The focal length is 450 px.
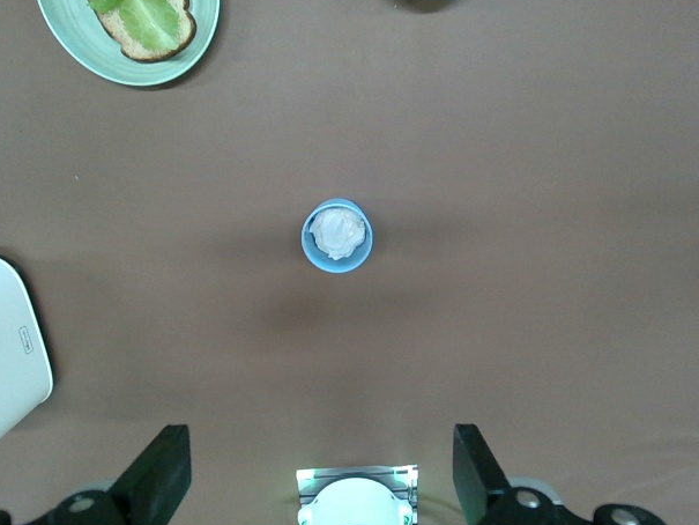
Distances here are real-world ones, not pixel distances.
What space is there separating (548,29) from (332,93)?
0.883ft

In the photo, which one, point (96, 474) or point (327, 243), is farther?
point (96, 474)

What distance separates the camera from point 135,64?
528mm

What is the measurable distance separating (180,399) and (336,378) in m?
0.24

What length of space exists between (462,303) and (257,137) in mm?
358

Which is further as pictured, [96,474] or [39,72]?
[96,474]

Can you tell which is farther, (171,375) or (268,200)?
(171,375)

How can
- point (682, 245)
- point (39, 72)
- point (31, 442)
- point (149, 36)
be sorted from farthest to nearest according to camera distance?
point (31, 442)
point (682, 245)
point (39, 72)
point (149, 36)

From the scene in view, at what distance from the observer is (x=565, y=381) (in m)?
0.68

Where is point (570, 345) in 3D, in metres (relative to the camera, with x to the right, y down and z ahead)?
(0.327, 0.122, 0.658)

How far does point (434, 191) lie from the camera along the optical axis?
1.926 feet

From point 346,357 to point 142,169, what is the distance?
1.234 feet

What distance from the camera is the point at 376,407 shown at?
68.4 cm

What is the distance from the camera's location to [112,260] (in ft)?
1.99

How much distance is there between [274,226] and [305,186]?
0.07 meters

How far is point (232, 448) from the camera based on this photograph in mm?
702

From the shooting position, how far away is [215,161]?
0.57 meters

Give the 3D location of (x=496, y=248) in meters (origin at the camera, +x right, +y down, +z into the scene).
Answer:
(0.201, -0.020, 0.612)

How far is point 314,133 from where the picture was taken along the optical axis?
563mm

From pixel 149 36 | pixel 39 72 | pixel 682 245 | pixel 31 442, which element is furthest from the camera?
pixel 31 442

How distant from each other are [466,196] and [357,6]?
26.5 cm

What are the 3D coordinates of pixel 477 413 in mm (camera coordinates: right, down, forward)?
(199, 234, 691)

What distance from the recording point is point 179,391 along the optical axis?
669 mm
